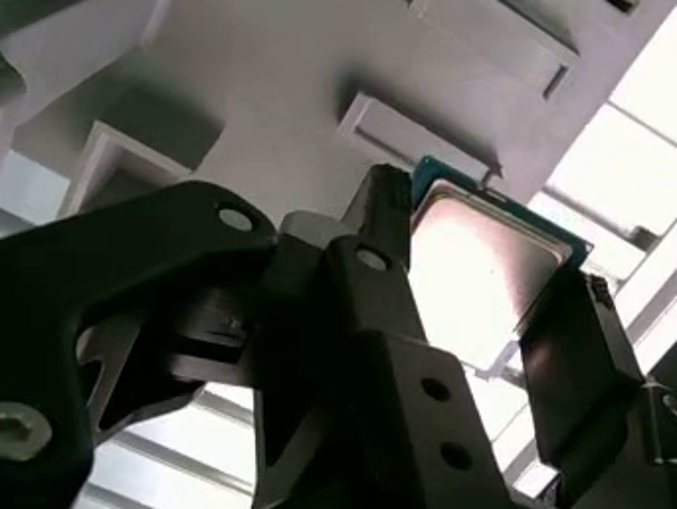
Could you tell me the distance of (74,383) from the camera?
0.249 feet

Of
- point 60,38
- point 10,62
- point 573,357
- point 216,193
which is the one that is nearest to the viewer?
point 216,193

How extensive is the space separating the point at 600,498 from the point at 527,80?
18.2 centimetres

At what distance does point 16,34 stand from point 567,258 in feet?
0.379

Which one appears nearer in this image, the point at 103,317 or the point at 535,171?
the point at 103,317

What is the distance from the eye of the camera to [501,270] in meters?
0.149

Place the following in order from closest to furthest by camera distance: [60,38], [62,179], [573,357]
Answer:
[573,357]
[60,38]
[62,179]

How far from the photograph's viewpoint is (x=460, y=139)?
0.908ft

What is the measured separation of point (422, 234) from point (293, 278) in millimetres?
40

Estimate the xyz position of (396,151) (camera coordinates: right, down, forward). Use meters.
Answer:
(0.021, -0.035, 0.272)

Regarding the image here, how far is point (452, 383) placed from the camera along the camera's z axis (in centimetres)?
8.8

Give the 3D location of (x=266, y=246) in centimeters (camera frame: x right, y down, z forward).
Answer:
(-1.0, -0.1, 11.1)

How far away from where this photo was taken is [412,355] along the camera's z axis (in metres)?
0.090

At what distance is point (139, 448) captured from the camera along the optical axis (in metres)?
0.370

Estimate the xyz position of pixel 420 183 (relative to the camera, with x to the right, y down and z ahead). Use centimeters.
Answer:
(1.5, -1.3, 14.3)

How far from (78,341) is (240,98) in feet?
0.678

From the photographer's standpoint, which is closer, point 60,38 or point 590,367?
point 590,367

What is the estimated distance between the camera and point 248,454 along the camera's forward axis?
36.4 cm

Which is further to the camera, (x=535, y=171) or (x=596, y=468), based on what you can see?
(x=535, y=171)

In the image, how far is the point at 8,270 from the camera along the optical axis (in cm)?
8.6

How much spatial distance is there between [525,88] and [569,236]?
13.4cm

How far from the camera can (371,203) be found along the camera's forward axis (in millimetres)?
134

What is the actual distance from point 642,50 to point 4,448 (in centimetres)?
24.6
